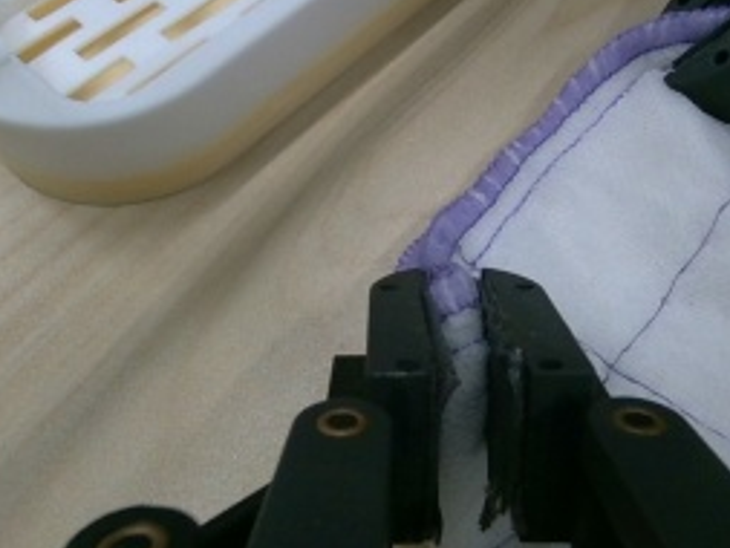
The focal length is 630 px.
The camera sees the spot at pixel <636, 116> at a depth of 0.119 meters.
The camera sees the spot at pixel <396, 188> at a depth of 0.133 meters.
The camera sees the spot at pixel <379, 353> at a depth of 0.078 meters.
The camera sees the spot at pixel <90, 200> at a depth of 0.131 meters.
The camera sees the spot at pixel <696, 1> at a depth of 0.113 meters.
